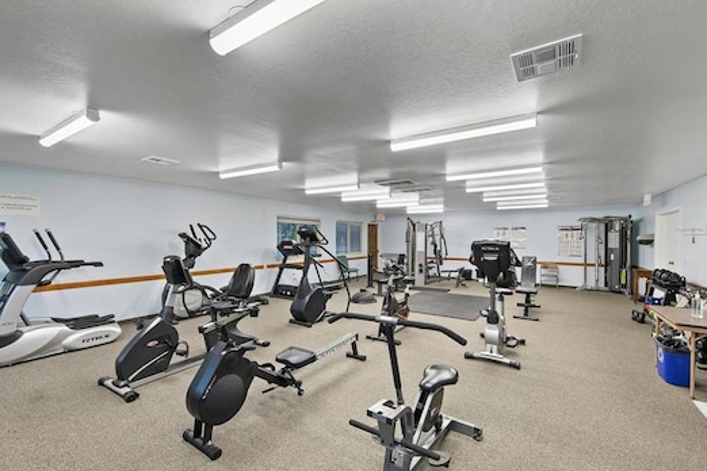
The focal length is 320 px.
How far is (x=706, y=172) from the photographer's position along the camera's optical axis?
190 inches

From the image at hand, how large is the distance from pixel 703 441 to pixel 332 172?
4.70 metres

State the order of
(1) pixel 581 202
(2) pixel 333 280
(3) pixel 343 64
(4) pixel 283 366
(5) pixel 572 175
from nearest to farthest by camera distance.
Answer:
(3) pixel 343 64
(4) pixel 283 366
(5) pixel 572 175
(1) pixel 581 202
(2) pixel 333 280

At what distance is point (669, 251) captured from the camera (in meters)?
6.67

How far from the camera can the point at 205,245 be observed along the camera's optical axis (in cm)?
684

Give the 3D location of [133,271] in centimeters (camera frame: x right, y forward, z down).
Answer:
(-392, 581, 65)

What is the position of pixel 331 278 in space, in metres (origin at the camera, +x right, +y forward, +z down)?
(-0.73, 10.63, 1.42)

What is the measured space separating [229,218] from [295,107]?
545 centimetres

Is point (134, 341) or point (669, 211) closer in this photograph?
point (134, 341)

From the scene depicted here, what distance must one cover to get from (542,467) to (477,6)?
2.73 metres

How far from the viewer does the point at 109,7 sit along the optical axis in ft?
4.83

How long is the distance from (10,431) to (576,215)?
1227 cm

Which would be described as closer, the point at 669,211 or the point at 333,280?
the point at 669,211

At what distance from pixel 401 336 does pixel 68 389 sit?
4006mm

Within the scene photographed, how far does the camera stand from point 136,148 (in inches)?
149

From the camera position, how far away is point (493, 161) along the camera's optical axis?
14.1 ft

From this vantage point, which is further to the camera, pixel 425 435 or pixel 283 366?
pixel 283 366

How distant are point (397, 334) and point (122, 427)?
3.52 metres

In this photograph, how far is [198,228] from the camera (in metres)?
6.85

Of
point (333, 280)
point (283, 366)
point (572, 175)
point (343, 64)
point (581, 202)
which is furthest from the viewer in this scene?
point (333, 280)

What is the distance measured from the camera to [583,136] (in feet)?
10.6

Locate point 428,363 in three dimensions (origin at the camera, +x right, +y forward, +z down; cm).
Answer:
(92, 390, 156)

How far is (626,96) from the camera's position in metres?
2.33
